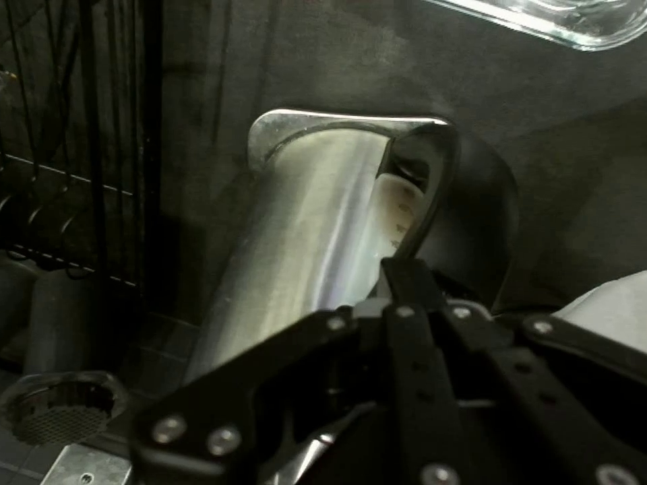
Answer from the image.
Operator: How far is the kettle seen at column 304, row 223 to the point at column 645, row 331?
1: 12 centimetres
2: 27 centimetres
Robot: 2: 27 centimetres
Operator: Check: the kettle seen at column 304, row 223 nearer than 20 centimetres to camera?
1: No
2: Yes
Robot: 1: No
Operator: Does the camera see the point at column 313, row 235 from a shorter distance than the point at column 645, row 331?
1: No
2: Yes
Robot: 2: Yes
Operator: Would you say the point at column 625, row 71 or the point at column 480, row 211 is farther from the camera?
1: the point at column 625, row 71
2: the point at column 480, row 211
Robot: 1: the point at column 625, row 71
